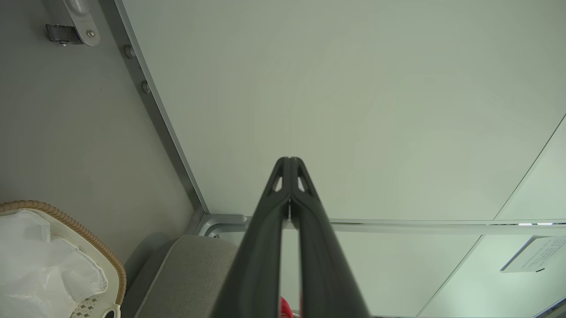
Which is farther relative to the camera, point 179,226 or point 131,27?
point 179,226

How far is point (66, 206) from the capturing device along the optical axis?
426mm

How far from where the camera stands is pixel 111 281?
0.39 m

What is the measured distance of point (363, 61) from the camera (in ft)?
1.64

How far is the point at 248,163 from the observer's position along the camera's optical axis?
72.3cm

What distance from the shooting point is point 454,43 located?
1.482 ft

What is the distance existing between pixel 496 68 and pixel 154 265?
101.9cm

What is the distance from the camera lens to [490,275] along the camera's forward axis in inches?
37.49

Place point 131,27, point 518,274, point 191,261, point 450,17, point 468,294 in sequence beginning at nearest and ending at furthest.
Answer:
point 450,17
point 131,27
point 191,261
point 518,274
point 468,294

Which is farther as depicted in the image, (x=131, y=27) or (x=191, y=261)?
(x=191, y=261)

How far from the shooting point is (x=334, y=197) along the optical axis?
78.0 cm

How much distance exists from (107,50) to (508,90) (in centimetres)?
100.1

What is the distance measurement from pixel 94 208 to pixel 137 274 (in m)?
0.25

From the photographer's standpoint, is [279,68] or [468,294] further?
[468,294]

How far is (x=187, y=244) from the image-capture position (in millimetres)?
651

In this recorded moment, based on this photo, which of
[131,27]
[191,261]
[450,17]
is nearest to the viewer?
[450,17]

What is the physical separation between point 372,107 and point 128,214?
0.73 m

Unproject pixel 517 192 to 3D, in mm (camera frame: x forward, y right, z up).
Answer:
(667, 769, -135)

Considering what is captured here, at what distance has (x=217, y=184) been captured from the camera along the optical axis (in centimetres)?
79.3

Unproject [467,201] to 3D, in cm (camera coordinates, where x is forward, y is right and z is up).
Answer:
(71.4, 62.7, -17.3)

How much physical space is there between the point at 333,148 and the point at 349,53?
0.27 m

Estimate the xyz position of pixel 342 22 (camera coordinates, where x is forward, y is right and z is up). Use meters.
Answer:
(0.460, 0.126, 0.281)

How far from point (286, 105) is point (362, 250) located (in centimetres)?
73.7
